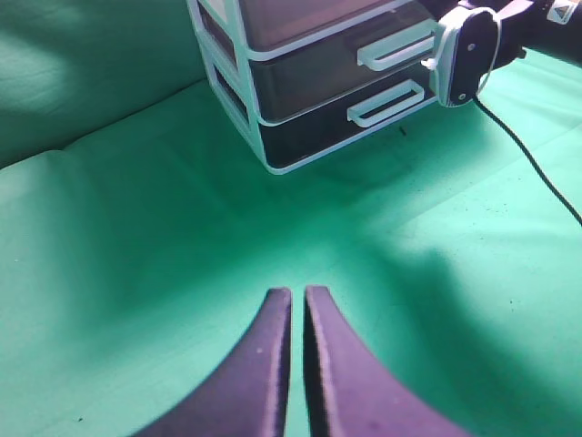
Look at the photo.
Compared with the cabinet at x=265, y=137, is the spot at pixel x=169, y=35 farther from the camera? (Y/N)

Y

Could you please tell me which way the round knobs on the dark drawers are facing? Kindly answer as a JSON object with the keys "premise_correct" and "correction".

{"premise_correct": false, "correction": "The dark drawers have long, pale bar-shaped handles rather than round knobs."}

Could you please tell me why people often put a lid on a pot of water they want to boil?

A lid traps heat and steam, so the water boils sooner.

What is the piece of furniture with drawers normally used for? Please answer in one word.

Storage

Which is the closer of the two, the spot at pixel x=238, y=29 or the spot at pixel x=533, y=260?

I'd say the spot at pixel x=238, y=29.

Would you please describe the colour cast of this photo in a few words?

A strong green tint

